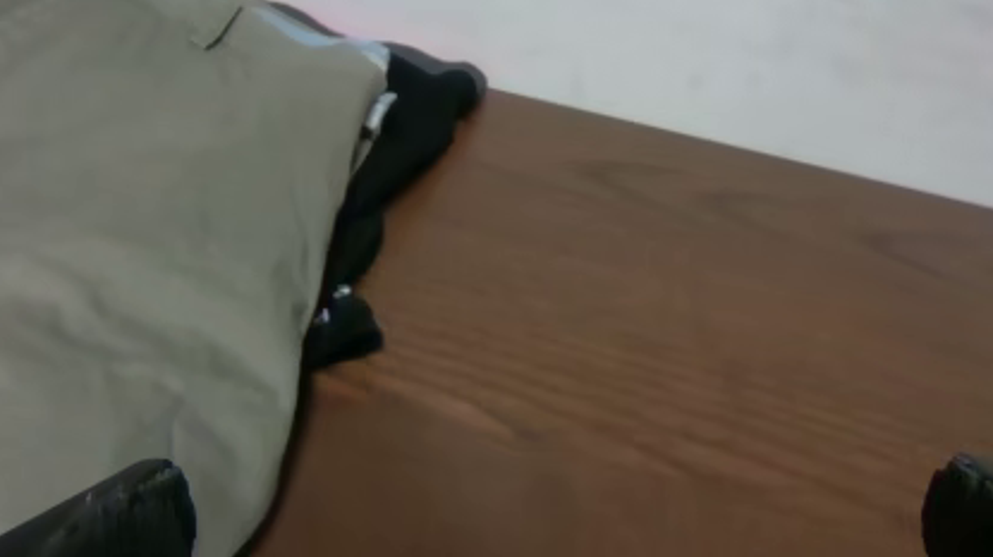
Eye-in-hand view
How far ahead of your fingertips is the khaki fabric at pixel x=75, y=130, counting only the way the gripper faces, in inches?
10.5 in.
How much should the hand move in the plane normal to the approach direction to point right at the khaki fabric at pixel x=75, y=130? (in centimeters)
It's 22.5 cm to the left and 4.5 cm down.
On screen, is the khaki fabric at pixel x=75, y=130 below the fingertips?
No.
